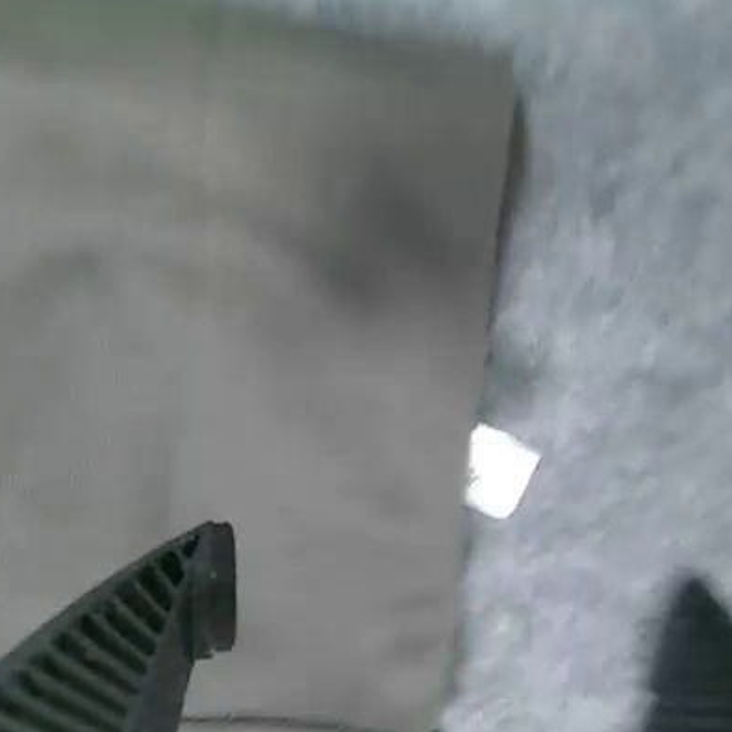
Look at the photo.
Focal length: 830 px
Input: How broad is the small white tag? Use a full sentence.
Output: The estimated width of the small white tag is 1.4 cm.
Input: Please tell me the depth of the olive shirt as seen from the camera. Use a full sentence.
Output: The camera sees the olive shirt at a depth of 18.8 cm.
Input: Between the olive shirt seen at x=93, y=341 and the small white tag seen at x=501, y=473, how far is it? Use a full sentence.
Output: From the small white tag to the olive shirt it is 9.6 cm.
